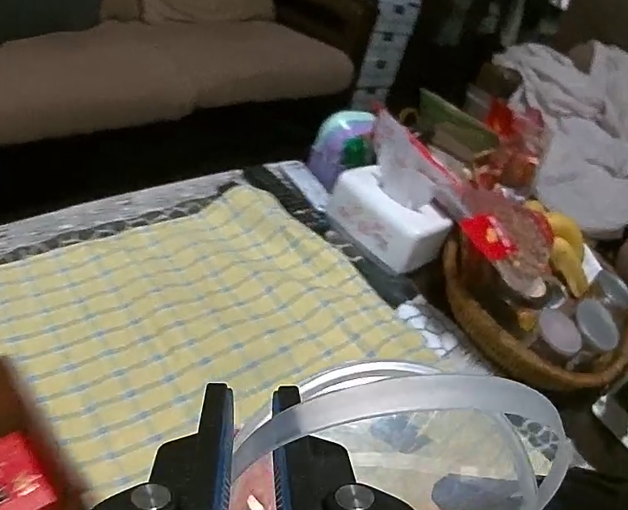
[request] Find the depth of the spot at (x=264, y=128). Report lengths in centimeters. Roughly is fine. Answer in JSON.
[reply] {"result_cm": 147}
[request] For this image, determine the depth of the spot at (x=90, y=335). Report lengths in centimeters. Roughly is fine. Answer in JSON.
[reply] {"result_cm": 51}
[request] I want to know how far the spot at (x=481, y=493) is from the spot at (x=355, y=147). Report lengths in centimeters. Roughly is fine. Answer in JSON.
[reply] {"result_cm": 74}
